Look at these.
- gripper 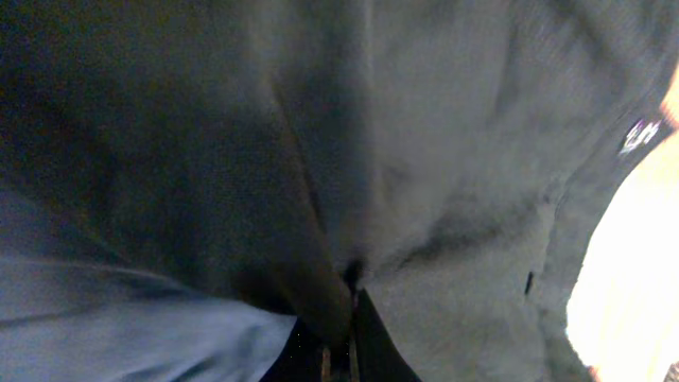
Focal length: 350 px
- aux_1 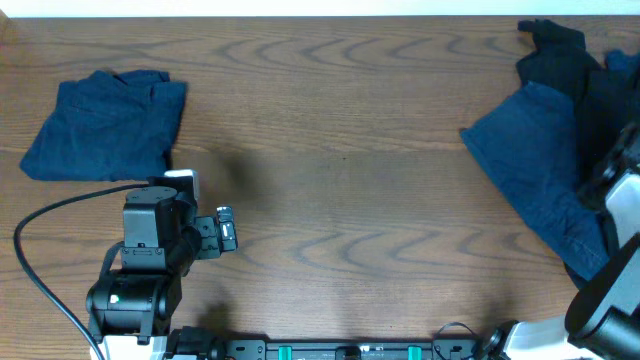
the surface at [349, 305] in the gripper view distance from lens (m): 0.080
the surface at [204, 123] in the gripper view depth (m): 0.121
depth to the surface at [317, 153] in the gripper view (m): 0.138
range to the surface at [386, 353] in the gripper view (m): 0.061
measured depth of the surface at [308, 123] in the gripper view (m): 0.136
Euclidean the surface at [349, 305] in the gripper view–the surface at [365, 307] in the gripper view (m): 0.004
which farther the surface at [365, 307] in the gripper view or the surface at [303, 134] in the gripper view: surface at [303, 134] in the gripper view
